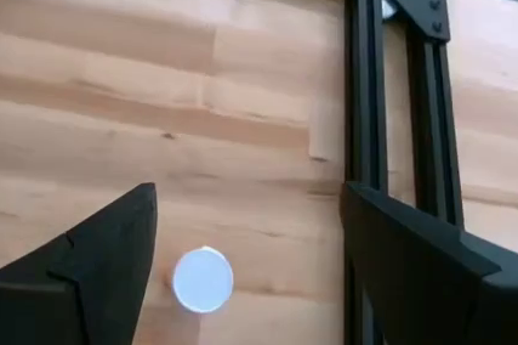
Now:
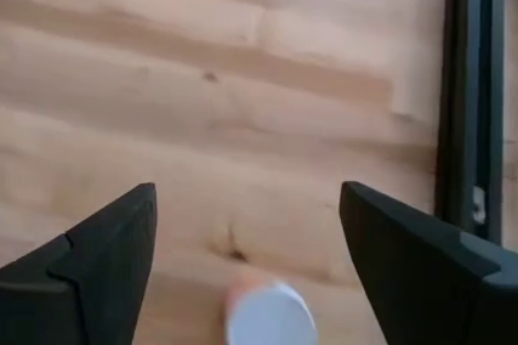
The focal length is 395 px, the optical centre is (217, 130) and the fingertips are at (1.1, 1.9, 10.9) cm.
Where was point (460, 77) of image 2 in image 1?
[357, 124]
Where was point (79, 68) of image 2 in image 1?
[54, 135]
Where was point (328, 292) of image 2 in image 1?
[272, 301]
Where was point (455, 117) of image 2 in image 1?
[355, 155]
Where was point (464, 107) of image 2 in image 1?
[360, 150]
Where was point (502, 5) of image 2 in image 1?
[383, 69]
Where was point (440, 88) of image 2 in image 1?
[344, 134]
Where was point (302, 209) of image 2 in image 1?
[248, 239]
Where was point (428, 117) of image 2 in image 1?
[337, 158]
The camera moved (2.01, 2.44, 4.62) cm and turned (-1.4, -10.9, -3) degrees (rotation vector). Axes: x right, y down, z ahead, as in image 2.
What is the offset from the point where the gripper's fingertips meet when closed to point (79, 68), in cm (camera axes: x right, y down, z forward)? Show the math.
Same point in image 1: (54, 135)
Lens distortion: small
With the camera's turn undone = (54, 135) rotated by (1.4, 10.9, 3) degrees = (137, 119)
Shift in x = 137 - 79 = 58 px
Pixels from centre = 137 - 217 = -80 px
Depth = (focal length * move right - pixels from centre * move ahead) / shift = (395 * 2.01 - (-80) * 4.62) / 58 = (793.95 - (-369.6)) / 58 = 1163.55 / 58 = 20.1 cm
Right of the camera = (x - centre x) * depth / focal length = (79 - 217) * 20.1 / 395 = -7.0 cm
Down from the camera = (y - centre y) * depth / focal length = (68 - 130) * 20.1 / 395 = -3.2 cm
From the fingertips = (right, down, depth) - fingertips = (-7.0, -3.2, 20.1) - (1.1, 1.9, 10.9) = (-8.1, -5.1, 9.2) cm
Would the fingertips close on that exact spot? no
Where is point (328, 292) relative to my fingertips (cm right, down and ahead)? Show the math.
Same point in image 1: (272, 301)
Lens distortion: small
With the camera's turn undone = (272, 301) rotated by (1.4, 10.9, 3) degrees = (341, 302)
Shift in x = 341 - 328 = 13 px
Pixels from centre = 341 - 217 = 124 px
Depth = (focal length * move right - pixels from centre * move ahead) / shift = (395 * 2.01 - 124 * 4.62) / 13 = (793.95 - 572.88) / 13 = 221.07 / 13 = 17.0 cm
Right of the camera = (x - centre x) * depth / focal length = (328 - 217) * 17.0 / 395 = 4.8 cm
Down from the camera = (y - centre y) * depth / focal length = (292 - 130) * 17.0 / 395 = 7.0 cm
From the fingertips = (right, down, depth) - fingertips = (4.8, 7.0, 17.0) - (1.1, 1.9, 10.9) = (3.7, 5.1, 6.1) cm
Would the fingertips close on that exact spot? no
